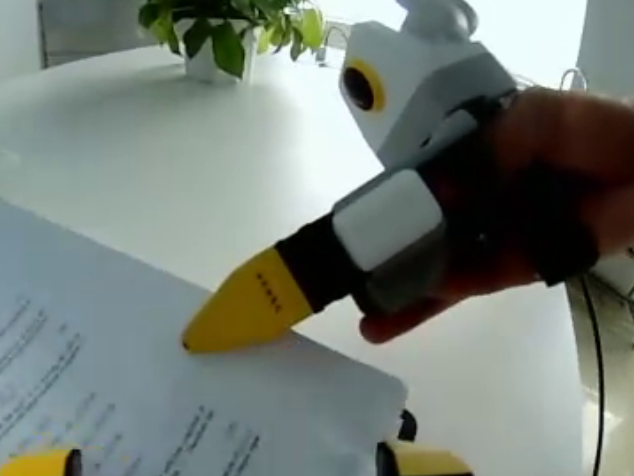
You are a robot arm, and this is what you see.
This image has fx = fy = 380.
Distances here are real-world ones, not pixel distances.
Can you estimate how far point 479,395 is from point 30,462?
21.1 cm

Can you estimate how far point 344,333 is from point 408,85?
13.2 cm

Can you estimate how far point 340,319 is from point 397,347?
3.7 cm

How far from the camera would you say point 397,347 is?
20.3 cm

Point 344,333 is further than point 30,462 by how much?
13.9 cm

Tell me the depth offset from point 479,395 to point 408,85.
-4.2 cm

